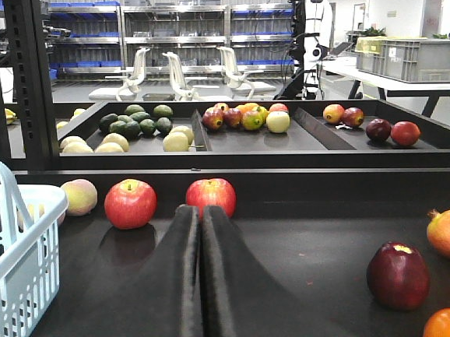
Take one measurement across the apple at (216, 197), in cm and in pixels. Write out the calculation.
Real size ≈ 9.7 cm
Edge pixels: (186, 197), (236, 197)
Size in pixels = 236 - 186 = 50 px
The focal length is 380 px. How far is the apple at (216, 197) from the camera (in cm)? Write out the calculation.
Distance = focal length * real size / size in pixels = 380 * 9.7 / 50 = 73.7 cm
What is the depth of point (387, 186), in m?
0.847
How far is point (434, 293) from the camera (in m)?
0.554
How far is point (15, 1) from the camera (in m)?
0.790
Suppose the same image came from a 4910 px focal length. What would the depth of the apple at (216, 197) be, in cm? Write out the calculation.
Distance = focal length * real size / size in pixels = 4910 * 9.7 / 50 = 952.5 cm
